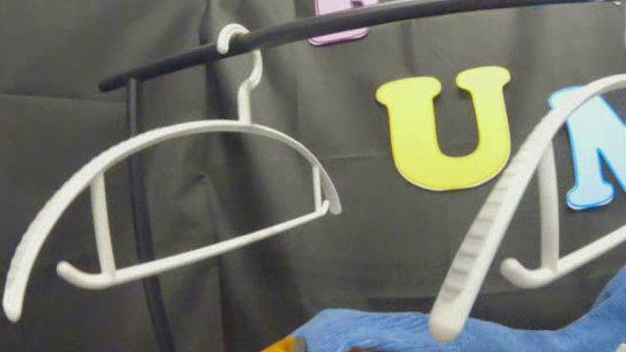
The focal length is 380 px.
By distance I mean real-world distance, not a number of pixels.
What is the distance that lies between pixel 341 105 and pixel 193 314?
799 millimetres

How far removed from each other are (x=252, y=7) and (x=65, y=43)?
2.170 ft

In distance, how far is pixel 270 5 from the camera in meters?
1.123

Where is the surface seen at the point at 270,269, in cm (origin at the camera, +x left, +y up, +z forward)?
(11.8, -29.8, 100.5)

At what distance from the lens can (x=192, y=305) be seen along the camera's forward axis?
0.974m

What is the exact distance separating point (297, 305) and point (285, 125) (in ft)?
1.890

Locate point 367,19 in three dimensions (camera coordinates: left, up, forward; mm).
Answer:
(-44, 139, 264)

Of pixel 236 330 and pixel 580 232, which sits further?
pixel 236 330

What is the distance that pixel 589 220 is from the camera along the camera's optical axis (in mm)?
681

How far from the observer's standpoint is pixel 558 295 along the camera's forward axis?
679 millimetres

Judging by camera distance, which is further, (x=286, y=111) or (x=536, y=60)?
(x=286, y=111)

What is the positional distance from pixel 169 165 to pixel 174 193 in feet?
0.312

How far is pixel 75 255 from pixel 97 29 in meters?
0.679

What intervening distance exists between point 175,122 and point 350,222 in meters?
0.599

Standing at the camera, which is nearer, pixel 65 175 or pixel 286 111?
pixel 65 175

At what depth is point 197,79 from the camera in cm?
112.0

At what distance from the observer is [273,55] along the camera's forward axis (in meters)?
1.095

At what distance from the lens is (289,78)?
3.495ft

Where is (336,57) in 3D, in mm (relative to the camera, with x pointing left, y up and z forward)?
(-69, 389, 1021)

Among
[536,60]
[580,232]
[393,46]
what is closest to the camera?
[580,232]

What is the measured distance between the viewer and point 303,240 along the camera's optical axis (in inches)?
38.64

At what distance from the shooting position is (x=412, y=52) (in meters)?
0.942

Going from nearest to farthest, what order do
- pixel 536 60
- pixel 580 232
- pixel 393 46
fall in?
pixel 580 232
pixel 536 60
pixel 393 46
